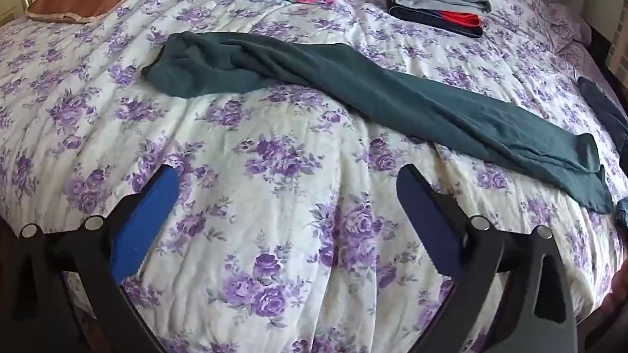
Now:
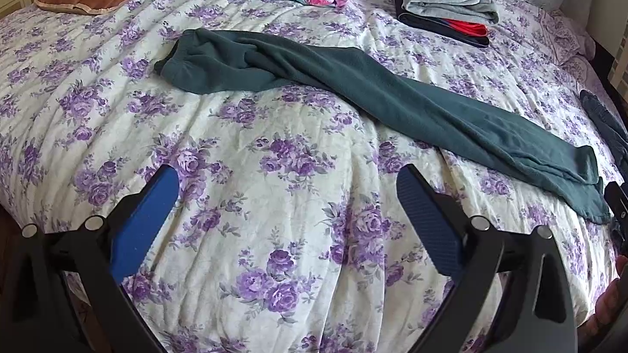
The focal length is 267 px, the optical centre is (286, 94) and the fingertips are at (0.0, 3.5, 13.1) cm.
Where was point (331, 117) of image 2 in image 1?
[319, 116]
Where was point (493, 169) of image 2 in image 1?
[490, 162]
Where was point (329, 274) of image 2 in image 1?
[319, 277]
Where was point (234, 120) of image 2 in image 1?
[220, 123]
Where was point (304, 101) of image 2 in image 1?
[290, 100]
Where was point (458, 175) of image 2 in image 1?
[453, 170]
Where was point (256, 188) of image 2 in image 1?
[241, 191]
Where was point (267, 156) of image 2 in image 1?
[252, 158]
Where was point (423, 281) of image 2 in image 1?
[417, 282]
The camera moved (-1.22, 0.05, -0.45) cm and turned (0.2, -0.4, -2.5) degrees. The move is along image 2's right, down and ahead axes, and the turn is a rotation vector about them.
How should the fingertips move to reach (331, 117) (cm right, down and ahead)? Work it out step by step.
In image 1: (319, 116)
Lens distortion: too large to triangulate
Depth by eye: about 26.0 cm
Right of the camera = (x - centre x) * depth / focal length = (331 - 286) * 26.0 / 267 = 4.4 cm
Down from the camera = (y - centre y) * depth / focal length = (117 - 94) * 26.0 / 267 = 2.2 cm
Offset = (right, down, depth) - fingertips = (4.4, 2.2, 26.0) - (0.0, 3.5, 13.1) = (4.4, -1.3, 12.9) cm
Would the fingertips close on that exact spot? no
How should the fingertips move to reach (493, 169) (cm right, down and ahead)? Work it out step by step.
In image 1: (490, 162)
Lens distortion: too large to triangulate
Depth by eye: about 22.6 cm
Right of the camera: about 23.5 cm
Down from the camera: about 8.5 cm
Offset = (right, down, depth) - fingertips = (23.5, 8.5, 22.6) - (0.0, 3.5, 13.1) = (23.5, 5.0, 9.5) cm
Would the fingertips close on that exact spot? no
